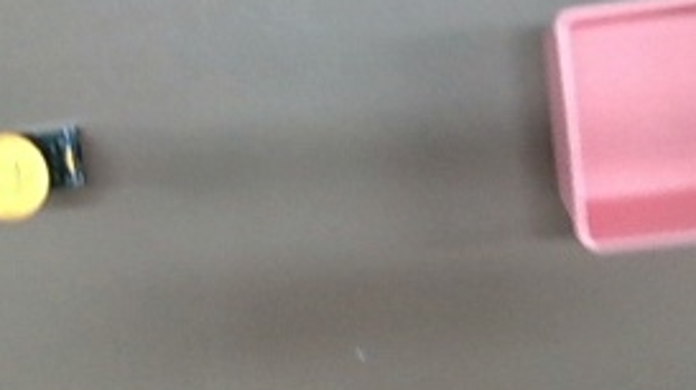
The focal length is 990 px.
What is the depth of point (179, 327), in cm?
53.5
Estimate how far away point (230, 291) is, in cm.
53.1
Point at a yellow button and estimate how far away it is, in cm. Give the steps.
Location: (8, 177)
Endpoints: (7, 133), (7, 220)
Apparent span = 220 - 133 = 87 px
Physical span ≈ 4.0 cm
Distance = focal length * physical span / apparent span = 990 * 4.0 / 87 = 45.5 cm
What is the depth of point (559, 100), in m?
0.467
